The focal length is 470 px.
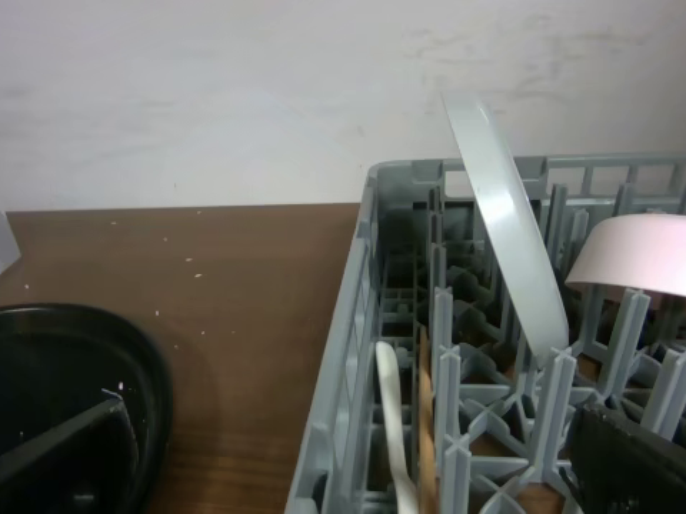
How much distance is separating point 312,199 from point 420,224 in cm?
22.2

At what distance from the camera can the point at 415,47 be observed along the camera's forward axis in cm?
53.2

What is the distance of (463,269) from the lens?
1.413 feet

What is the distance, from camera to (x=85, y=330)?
404 mm

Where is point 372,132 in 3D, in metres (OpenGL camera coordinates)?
(0.038, 0.158, -0.586)

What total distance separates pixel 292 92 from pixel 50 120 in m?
0.337

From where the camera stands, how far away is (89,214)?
2.209ft

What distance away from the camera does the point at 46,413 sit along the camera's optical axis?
13.18 inches

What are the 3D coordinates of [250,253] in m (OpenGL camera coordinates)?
(-0.105, 0.004, -0.532)

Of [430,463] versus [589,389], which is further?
[589,389]

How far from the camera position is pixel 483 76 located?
537 mm

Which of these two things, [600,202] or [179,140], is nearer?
[600,202]

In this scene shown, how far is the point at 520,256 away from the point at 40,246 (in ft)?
1.976

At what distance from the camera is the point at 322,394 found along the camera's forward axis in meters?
0.198

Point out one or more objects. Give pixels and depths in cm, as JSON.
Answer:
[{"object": "fork", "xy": [393, 414], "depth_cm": 27.6}]

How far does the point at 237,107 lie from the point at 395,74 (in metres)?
0.201

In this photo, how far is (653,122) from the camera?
535 millimetres

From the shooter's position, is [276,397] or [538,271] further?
[276,397]
